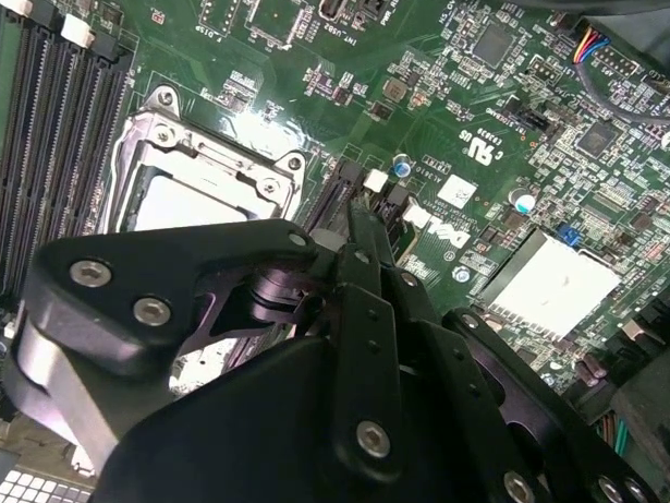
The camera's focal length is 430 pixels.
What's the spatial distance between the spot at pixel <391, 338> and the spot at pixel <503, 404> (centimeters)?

roughly 4.0 cm

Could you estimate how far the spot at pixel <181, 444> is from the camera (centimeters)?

It's 5.8 cm away.

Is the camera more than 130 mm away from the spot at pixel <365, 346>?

nope

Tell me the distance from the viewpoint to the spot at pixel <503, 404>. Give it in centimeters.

That's 10.9 cm.

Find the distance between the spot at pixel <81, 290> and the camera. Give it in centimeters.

6.9 cm.

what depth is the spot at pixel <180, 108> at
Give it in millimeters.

Maybe 168 mm.

